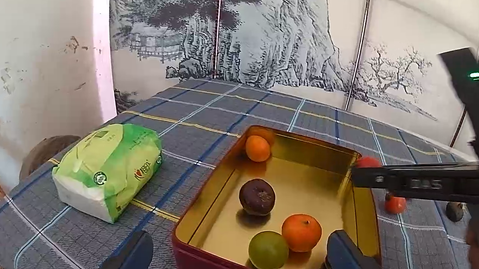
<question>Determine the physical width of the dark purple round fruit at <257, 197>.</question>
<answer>A gripper closing on the dark purple round fruit at <257, 197> needs an opening of about 0.041 meters.</answer>
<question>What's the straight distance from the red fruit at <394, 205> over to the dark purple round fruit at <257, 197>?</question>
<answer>The direct distance between the red fruit at <394, 205> and the dark purple round fruit at <257, 197> works out to 0.200 meters.</answer>
